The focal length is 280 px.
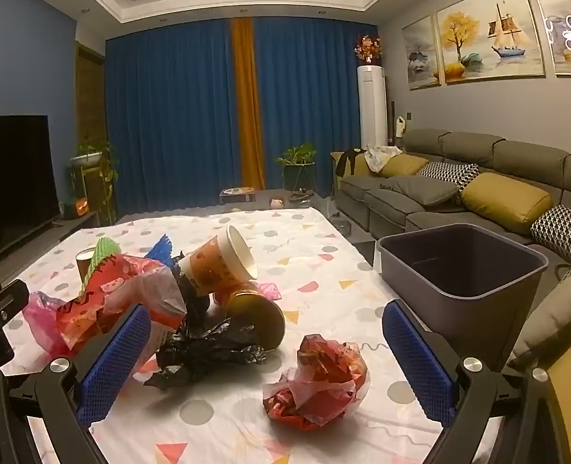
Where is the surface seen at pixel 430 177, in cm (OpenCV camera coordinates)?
(112.5, -40.9, 197.1)

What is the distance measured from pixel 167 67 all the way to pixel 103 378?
3605 millimetres

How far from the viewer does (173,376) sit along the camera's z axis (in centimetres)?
22.7

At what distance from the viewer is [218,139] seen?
124.20 inches

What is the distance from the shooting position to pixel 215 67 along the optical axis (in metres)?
2.88

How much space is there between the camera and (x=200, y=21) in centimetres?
265.0

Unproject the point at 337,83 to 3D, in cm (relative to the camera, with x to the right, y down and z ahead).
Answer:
(67.7, -184.3, 317.8)

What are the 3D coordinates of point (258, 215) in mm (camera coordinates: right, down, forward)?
(-73, -45, 779)

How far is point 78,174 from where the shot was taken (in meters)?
1.94

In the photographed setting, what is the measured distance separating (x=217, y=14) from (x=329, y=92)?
1681 mm

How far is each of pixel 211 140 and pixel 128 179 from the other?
114.2cm

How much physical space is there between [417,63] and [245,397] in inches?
130.51

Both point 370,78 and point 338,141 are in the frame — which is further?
point 338,141

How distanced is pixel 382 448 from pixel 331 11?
3.76m

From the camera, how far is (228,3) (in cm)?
232.5

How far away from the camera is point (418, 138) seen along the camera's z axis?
99.91 inches

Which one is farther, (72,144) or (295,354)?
(72,144)

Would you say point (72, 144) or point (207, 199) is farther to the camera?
point (207, 199)

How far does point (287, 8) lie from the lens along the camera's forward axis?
2.57 metres

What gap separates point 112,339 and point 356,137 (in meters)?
3.71

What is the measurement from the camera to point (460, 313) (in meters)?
0.26

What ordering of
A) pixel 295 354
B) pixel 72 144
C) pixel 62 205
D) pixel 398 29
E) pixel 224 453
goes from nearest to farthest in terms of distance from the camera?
pixel 224 453, pixel 295 354, pixel 62 205, pixel 72 144, pixel 398 29

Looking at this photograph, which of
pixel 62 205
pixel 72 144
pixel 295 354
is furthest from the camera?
pixel 72 144
